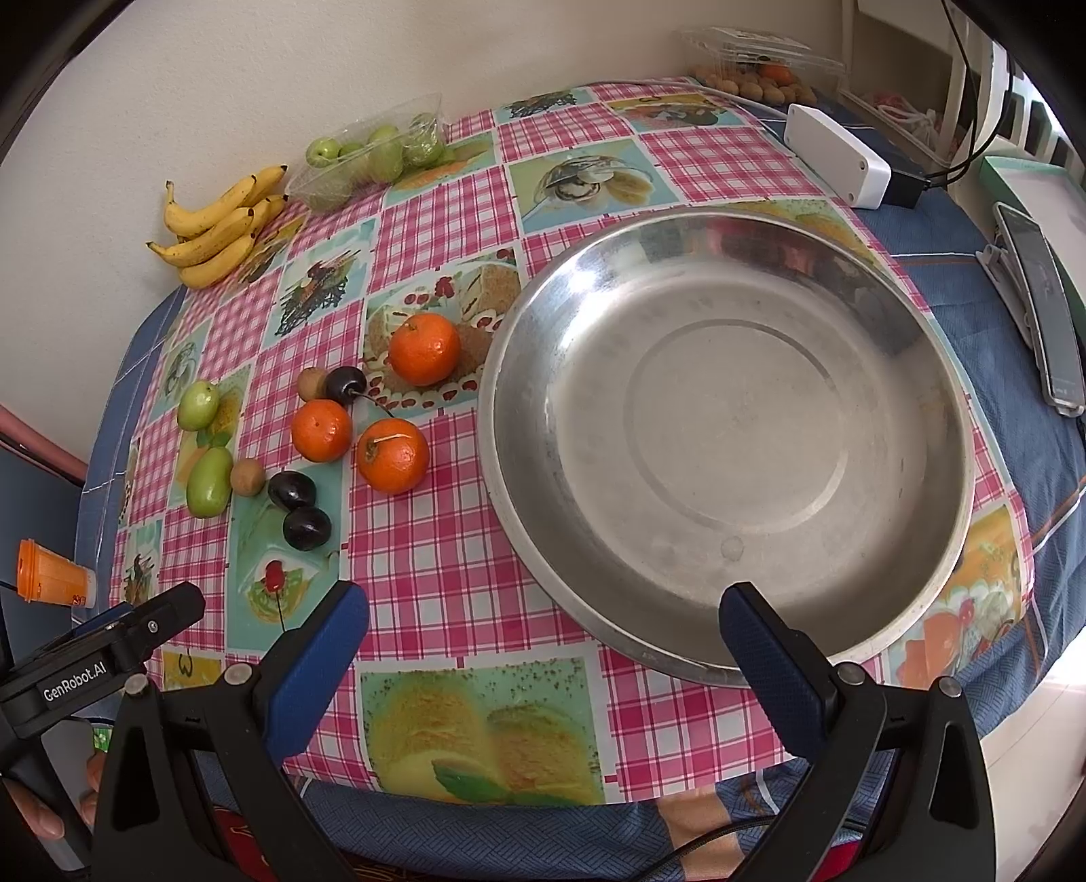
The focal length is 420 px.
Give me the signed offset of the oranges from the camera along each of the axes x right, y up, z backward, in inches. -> (-2.7, 0.2, -7.1)
